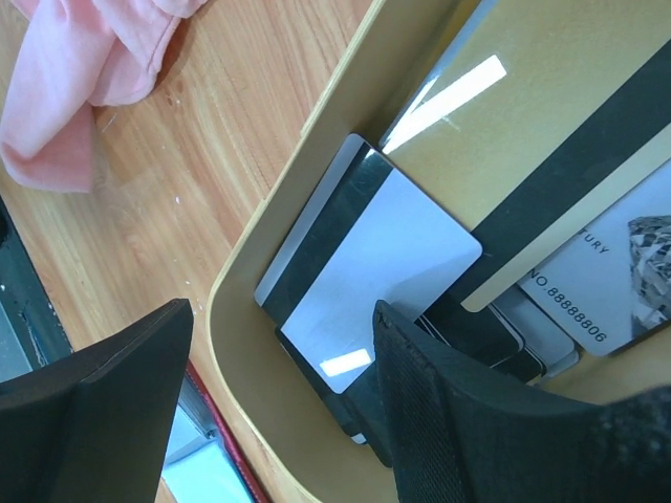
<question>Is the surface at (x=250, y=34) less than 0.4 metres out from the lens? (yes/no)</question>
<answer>yes</answer>
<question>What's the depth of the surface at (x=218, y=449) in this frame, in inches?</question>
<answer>10.3 inches</answer>
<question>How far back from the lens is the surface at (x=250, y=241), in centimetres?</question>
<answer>15.0 centimetres</answer>
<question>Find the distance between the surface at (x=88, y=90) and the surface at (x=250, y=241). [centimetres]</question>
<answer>13.7 centimetres</answer>
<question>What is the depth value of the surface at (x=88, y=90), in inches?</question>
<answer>8.4 inches</answer>
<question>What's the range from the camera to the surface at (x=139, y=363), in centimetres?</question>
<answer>9.7 centimetres</answer>
